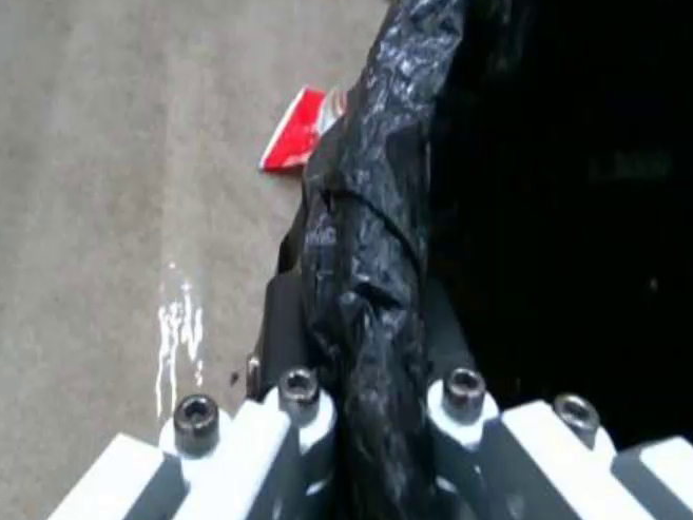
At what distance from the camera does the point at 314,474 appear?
9.2 centimetres

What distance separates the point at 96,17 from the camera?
71.6 centimetres

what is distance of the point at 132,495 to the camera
7.2 centimetres

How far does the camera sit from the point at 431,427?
9.4 centimetres

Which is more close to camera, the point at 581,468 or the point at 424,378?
The point at 581,468

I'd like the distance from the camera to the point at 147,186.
59.4 centimetres

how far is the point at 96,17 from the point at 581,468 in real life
80.3 centimetres

